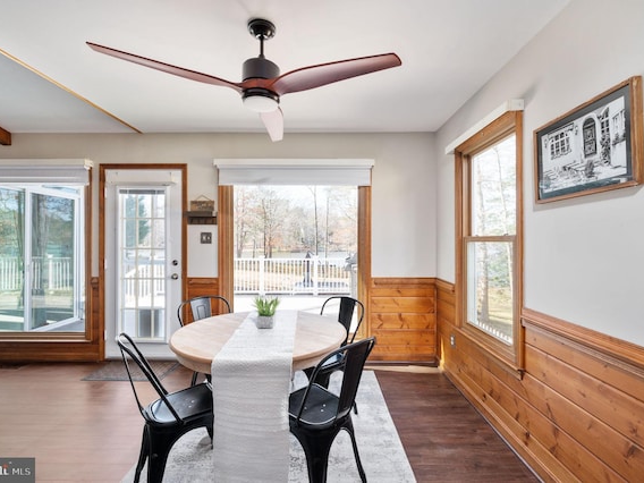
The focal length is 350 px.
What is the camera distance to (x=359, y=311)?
10.5 ft

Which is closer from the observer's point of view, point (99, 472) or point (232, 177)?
point (99, 472)

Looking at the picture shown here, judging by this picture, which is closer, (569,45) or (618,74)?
(618,74)

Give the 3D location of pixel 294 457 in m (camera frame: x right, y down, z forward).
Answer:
(-0.17, 1.31, 2.13)

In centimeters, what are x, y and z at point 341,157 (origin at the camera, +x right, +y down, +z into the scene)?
(21, -91, 379)

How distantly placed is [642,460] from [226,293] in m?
3.35

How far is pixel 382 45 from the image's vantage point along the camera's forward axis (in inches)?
84.1

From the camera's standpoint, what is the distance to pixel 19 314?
4135mm

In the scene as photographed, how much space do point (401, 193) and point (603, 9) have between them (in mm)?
2318

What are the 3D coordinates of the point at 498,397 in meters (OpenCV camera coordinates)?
(1.24, 1.10, 2.48)

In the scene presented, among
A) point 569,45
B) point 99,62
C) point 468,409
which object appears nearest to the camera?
point 569,45

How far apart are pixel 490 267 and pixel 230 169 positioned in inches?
103

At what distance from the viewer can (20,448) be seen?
224 centimetres

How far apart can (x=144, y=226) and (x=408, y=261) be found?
290cm

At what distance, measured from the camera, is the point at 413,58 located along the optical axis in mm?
2285

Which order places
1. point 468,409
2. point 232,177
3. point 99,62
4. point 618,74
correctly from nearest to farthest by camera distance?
point 618,74 → point 99,62 → point 468,409 → point 232,177

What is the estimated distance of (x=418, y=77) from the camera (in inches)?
101

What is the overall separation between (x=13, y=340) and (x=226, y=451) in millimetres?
3555

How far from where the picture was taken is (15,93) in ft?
10.5

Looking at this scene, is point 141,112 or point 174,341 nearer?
point 174,341

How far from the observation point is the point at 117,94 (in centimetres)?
282

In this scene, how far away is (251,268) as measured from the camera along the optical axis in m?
7.35

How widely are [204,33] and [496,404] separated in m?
3.08
